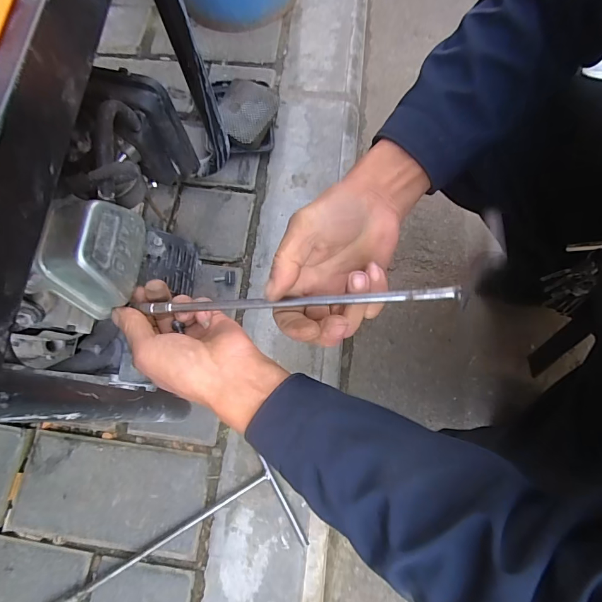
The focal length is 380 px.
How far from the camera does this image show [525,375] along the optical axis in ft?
2.149

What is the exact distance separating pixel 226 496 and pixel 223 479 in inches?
0.81

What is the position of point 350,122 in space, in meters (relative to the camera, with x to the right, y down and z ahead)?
(0.084, -0.302, 0.635)

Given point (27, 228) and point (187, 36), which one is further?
point (187, 36)

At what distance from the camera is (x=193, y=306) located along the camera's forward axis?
12.63 inches

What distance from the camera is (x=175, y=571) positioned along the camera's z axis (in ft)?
1.446

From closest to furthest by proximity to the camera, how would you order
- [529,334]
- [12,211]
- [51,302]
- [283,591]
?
[12,211]
[51,302]
[283,591]
[529,334]

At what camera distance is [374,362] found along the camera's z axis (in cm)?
66.6

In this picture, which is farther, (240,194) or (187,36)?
(240,194)

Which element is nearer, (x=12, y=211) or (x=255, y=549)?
(x=12, y=211)

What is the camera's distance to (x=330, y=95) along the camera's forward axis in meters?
0.641

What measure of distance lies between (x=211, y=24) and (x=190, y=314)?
0.634m

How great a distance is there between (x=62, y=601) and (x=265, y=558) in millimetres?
232

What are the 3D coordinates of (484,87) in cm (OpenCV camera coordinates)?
(14.4, -16.8, 29.5)

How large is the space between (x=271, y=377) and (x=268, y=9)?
0.695 meters

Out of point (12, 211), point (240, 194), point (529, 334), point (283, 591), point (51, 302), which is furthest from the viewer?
point (529, 334)

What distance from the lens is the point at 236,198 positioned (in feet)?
1.927

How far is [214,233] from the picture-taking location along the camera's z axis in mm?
569

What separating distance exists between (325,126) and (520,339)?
0.507 meters

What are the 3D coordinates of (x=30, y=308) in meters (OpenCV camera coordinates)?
(-0.201, 0.006, 0.279)

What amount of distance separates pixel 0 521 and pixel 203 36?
0.814m

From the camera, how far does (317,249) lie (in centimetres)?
28.8

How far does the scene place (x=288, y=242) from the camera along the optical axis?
0.893 ft
